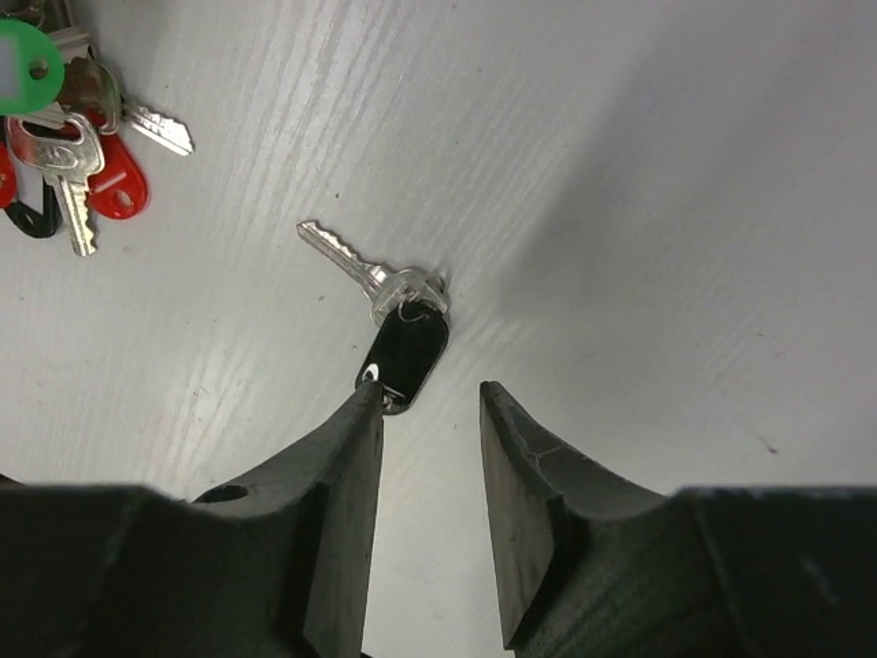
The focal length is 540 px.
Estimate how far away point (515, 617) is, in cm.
8.4
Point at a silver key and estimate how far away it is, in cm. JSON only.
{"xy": [388, 287], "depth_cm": 17.2}
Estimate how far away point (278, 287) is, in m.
0.18
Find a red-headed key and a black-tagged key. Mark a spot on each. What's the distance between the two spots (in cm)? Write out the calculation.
Red-headed key: pixel (119, 188), depth ≈ 16.8 cm
Black-tagged key: pixel (409, 346), depth ≈ 17.2 cm
Gap across the image ≈ 10.4 cm
Depth gap = 17.2 − 16.8 = 0.4 cm
Straight-line distance = √(gap across the image² + depth gap²) = √(10.4² + 0.4²) = 10.4 cm
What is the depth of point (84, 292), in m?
0.19
